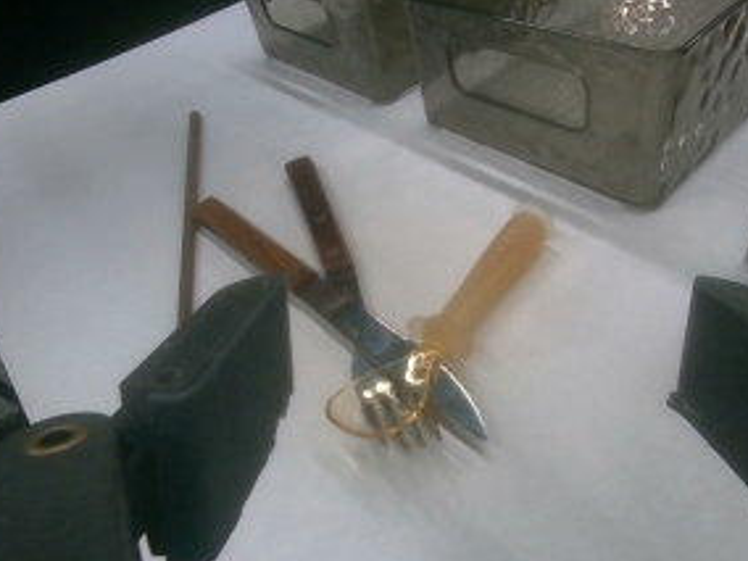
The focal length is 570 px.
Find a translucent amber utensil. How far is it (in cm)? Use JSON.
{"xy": [377, 406], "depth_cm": 20.7}
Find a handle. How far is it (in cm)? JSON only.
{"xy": [509, 254], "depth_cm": 23.9}
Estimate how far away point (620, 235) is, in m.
0.254
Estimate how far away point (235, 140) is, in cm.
36.5
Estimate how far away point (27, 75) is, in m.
1.085
